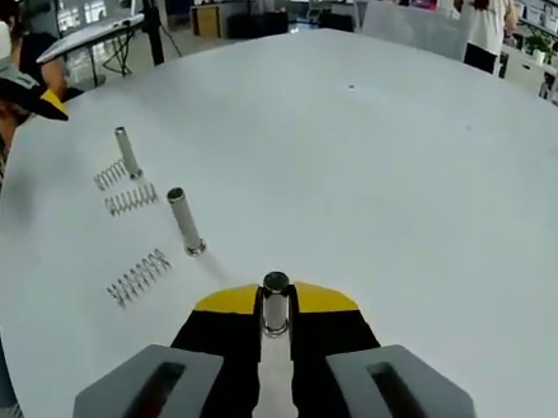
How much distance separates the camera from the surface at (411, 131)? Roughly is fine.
32 centimetres
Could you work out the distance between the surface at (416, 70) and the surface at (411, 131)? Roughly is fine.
35 centimetres
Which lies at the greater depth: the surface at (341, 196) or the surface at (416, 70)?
The surface at (416, 70)
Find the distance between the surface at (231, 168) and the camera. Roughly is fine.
27 centimetres
